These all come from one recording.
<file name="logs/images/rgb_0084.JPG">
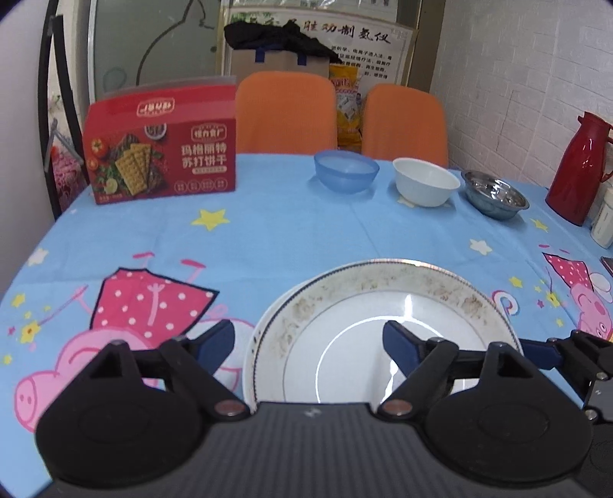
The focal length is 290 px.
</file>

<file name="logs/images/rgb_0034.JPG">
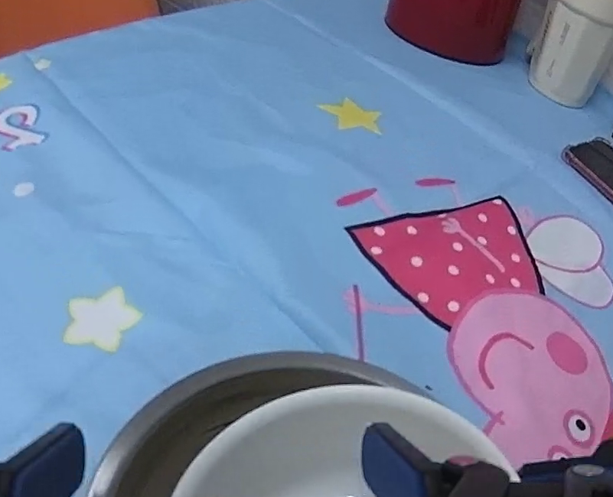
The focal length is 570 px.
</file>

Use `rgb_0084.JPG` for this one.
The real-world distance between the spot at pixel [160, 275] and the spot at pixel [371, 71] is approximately 54.8 inches.
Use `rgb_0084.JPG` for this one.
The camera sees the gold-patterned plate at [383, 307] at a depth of 7.8 inches.
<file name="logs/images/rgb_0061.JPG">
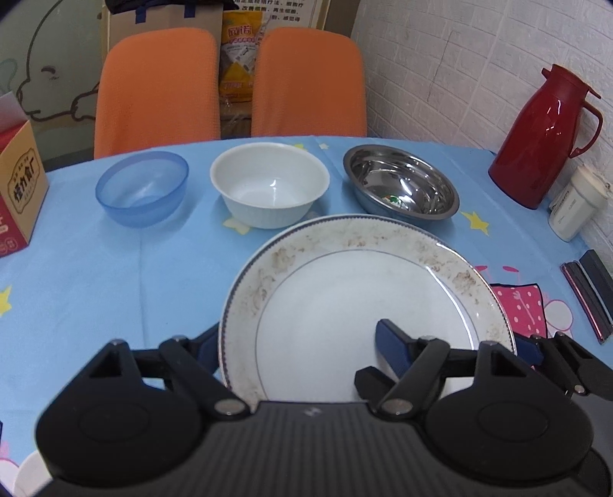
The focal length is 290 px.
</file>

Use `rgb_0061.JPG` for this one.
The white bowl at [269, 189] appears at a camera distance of 12.2 inches.
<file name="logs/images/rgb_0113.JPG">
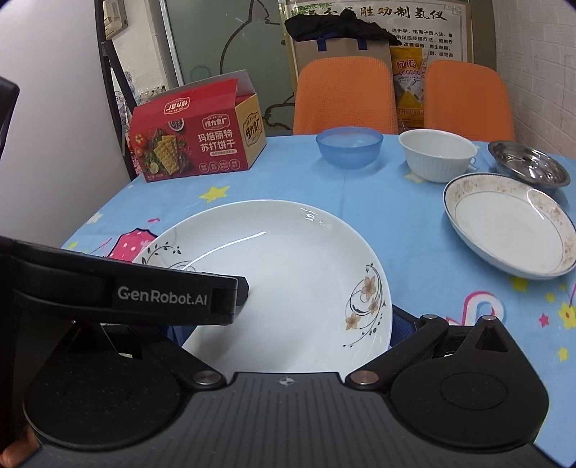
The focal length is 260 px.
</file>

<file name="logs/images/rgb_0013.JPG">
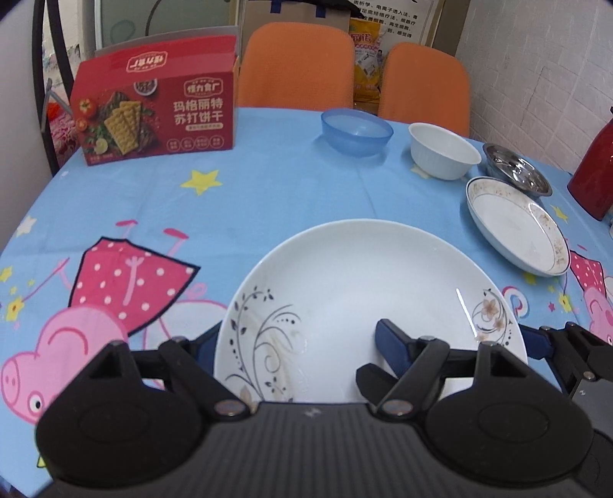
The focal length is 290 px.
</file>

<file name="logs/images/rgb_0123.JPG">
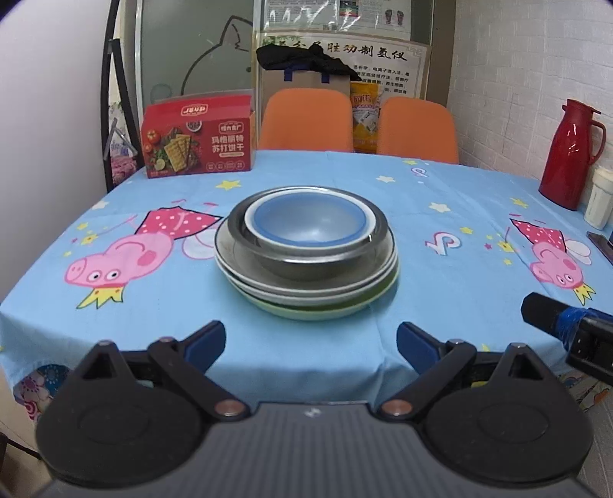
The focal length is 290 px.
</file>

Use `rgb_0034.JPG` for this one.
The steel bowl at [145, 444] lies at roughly 6.8 inches from the camera.
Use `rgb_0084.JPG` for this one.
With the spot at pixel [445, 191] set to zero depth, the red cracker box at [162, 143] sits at -2.5 inches.
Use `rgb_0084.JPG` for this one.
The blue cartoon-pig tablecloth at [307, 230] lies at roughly 13.1 inches from the camera.
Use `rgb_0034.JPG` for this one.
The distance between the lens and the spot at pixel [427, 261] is 12.6 inches.
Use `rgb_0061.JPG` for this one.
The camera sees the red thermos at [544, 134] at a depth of 13.9 inches.
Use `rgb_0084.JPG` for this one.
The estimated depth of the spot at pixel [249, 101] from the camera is 32.1 inches.
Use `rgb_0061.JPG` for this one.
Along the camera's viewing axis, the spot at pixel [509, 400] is 2.1 inches out.
